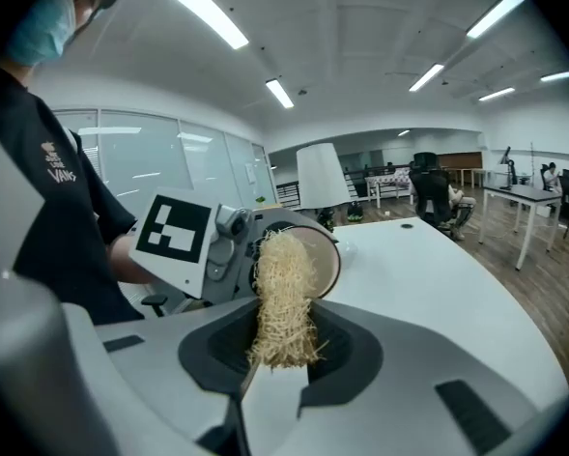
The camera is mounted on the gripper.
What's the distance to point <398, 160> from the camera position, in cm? 421.1 centimetres
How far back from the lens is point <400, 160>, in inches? 164.8 inches
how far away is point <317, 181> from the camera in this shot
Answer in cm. 38.3 centimetres
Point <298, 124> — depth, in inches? 160.4 inches
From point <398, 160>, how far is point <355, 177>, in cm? 183.3 centimetres
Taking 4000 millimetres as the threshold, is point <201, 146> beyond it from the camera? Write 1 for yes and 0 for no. 0
